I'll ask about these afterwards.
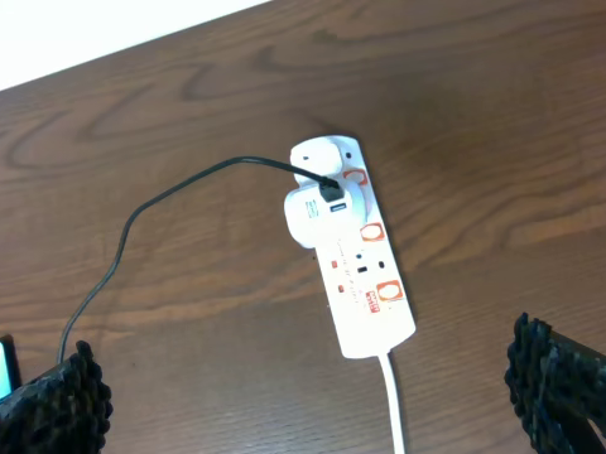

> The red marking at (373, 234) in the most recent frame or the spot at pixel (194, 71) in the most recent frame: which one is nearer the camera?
The red marking at (373, 234) in the most recent frame.
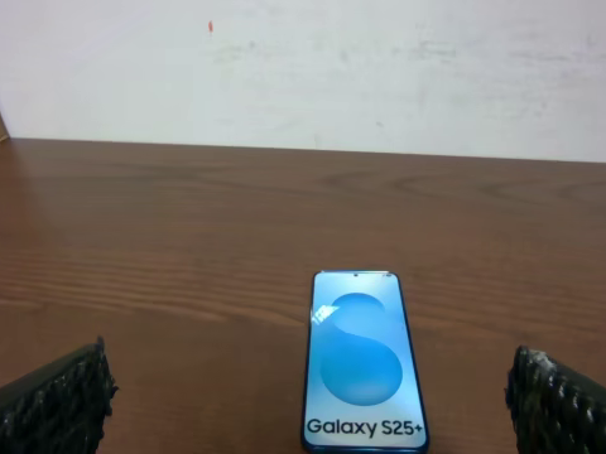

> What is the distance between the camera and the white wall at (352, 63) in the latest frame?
532 mm.
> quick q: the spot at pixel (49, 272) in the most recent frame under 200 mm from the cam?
Nope.
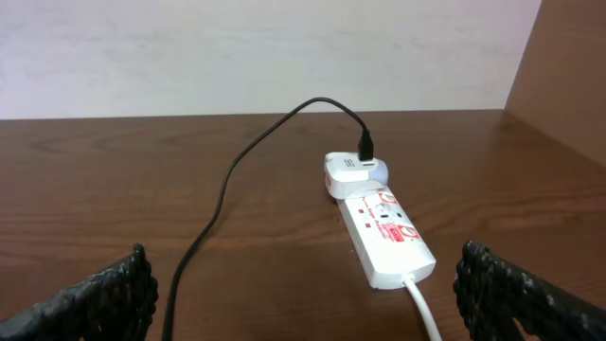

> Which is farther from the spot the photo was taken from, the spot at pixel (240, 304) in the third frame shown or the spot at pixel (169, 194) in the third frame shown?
The spot at pixel (169, 194) in the third frame shown.
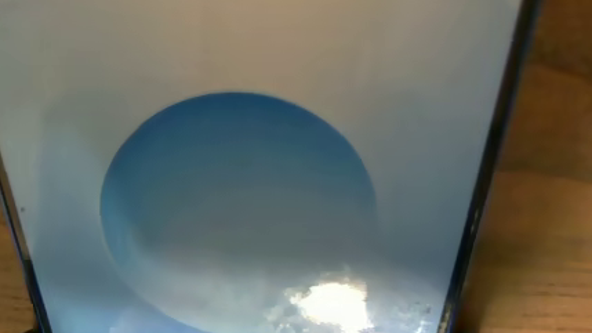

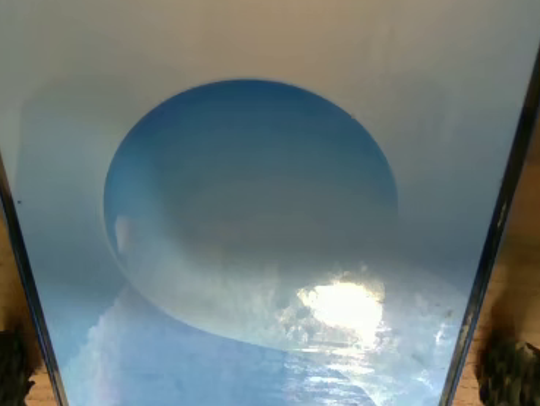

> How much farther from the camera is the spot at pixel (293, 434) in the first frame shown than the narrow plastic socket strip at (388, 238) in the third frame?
70 mm.
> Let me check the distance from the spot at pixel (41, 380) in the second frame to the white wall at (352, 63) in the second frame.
528 mm.
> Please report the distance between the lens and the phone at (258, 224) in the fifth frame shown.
78 mm.
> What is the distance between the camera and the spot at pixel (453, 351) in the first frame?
353 mm.
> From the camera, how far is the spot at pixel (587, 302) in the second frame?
334 mm.
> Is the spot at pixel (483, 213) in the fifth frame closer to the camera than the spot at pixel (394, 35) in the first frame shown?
Yep.
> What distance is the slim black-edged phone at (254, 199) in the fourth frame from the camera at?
69 mm.
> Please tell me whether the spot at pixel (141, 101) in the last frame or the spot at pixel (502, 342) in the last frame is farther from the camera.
The spot at pixel (502, 342) in the last frame.
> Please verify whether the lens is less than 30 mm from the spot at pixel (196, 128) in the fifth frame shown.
Nope.
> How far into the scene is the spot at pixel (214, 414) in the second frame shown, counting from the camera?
258 mm.
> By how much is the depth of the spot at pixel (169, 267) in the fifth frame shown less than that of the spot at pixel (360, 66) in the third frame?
502 mm.
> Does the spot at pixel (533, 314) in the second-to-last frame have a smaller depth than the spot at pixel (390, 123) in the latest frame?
Nope.
